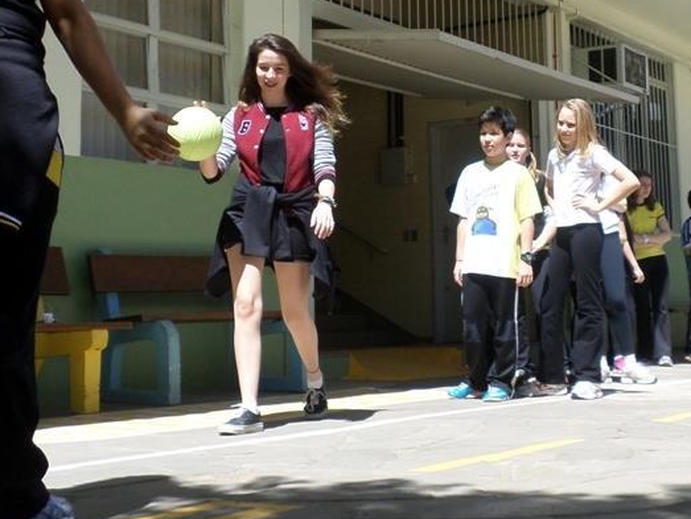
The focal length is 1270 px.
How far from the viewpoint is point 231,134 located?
21.5 ft

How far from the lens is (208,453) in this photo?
5.32 m

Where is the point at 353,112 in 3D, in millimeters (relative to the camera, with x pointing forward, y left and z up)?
(15274, -95, 1771)

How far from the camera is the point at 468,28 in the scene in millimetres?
13374

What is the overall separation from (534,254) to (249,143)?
3493 millimetres

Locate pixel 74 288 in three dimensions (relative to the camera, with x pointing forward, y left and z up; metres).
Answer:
(8.28, 1.70, -0.17)

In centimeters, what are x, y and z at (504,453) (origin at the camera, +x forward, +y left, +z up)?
(508, -63, -77)

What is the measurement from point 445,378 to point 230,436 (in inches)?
209

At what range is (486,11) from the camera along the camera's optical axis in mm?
13620

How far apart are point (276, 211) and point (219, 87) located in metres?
3.56

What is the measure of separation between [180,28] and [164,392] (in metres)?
2.88

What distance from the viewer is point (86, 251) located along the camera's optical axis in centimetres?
838

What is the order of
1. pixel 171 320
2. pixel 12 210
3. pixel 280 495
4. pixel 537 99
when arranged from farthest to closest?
pixel 537 99, pixel 171 320, pixel 280 495, pixel 12 210

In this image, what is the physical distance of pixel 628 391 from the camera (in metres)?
8.81

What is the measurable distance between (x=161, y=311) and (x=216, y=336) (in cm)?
54

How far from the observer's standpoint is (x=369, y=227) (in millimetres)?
14946

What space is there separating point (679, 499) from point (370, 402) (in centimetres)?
453

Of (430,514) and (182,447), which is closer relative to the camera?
(430,514)

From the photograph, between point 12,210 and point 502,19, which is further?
point 502,19

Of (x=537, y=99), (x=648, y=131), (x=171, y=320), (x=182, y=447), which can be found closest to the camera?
(x=182, y=447)

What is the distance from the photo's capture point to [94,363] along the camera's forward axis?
7723mm

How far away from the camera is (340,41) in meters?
10.4

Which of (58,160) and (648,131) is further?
(648,131)
